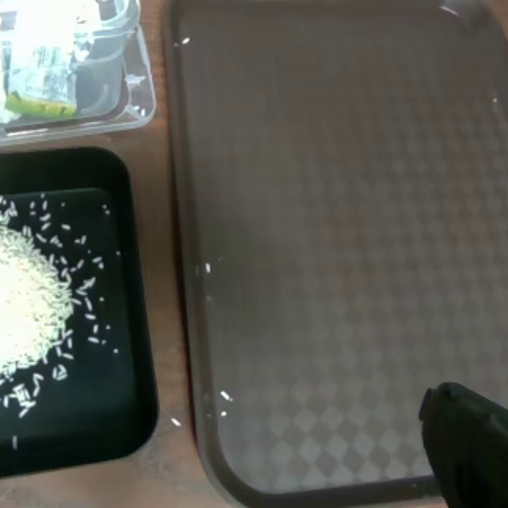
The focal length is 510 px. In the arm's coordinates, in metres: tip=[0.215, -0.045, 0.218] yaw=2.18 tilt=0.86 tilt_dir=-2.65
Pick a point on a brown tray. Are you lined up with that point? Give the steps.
Brown tray: pixel (389, 278)
Where the gripper would land, going straight down: (140, 435)
Error right in the picture ≈ 0.172 m
Error up in the picture ≈ 0.107 m
Picture right, in the arm's axes = (cos(yaw), sin(yaw)) = (cos(2.18), sin(2.18)) = (-0.572, 0.820)
Picture up, in the arm's axes = (-sin(yaw), cos(yaw)) = (-0.820, -0.572)
Move = error right × picture right + error up × picture up = 0.172 × (-0.572, 0.820) + 0.107 × (-0.820, -0.572) = (-0.186, 0.080) m
Goal = tip + move = (0.215, -0.045) + (-0.186, 0.080) = (0.029, 0.035) m
Distance to move = √((-0.186)² + 0.080²) = 0.202 m
Lined up (within 0.02 m)? 0.202 ≥ 0.02, so no
